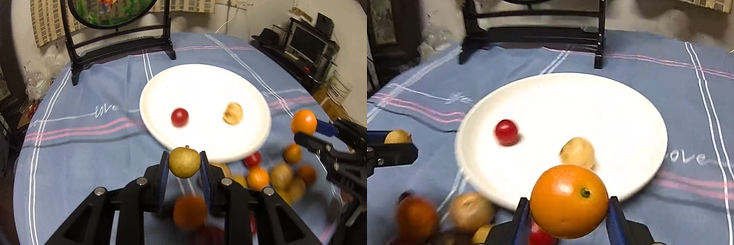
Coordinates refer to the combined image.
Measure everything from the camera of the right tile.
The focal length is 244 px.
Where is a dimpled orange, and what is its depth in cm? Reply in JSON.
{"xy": [569, 201], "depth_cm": 10.0}
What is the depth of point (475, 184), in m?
0.22
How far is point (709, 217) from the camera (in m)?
0.21
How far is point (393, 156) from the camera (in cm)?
14.8
